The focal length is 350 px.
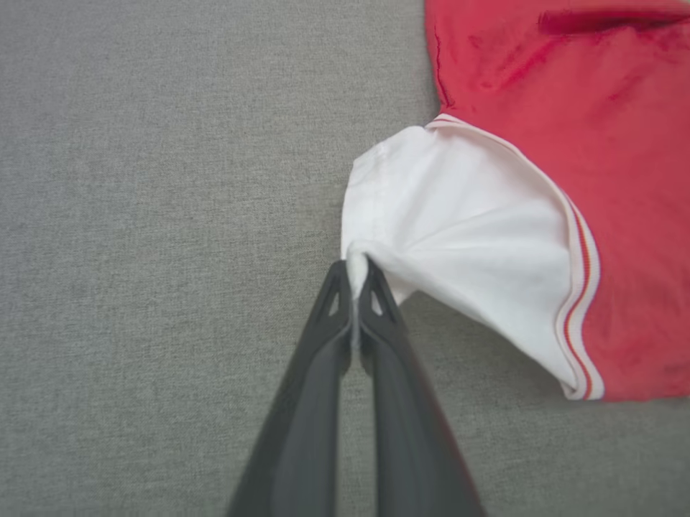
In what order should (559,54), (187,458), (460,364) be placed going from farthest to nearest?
(559,54) → (460,364) → (187,458)

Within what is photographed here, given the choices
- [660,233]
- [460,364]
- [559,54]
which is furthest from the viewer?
[559,54]

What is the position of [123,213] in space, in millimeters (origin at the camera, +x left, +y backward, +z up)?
(111, -173, 23)

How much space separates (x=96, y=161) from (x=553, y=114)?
0.885 feet

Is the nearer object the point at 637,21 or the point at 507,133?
the point at 507,133

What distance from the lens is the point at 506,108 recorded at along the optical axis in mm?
217

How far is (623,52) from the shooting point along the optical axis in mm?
240

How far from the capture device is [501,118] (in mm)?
214

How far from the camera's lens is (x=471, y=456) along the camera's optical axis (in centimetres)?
15.0

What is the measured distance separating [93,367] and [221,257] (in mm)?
70

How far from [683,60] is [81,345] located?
1.360 ft

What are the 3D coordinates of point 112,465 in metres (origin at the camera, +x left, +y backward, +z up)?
(0.092, -0.137, -0.082)

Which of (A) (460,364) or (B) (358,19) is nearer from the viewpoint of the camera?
(A) (460,364)

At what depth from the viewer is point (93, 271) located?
16.1cm

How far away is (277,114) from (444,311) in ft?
0.474

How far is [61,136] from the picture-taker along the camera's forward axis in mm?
190

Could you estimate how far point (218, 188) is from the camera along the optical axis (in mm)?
181

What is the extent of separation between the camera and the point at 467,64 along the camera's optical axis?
0.229 metres

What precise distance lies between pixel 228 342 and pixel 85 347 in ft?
0.202

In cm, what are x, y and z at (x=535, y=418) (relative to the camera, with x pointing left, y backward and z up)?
(-8.4, -15.7, -7.1)

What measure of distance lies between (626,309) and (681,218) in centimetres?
7.4

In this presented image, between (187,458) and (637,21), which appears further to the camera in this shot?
(637,21)

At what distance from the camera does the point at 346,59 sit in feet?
0.744
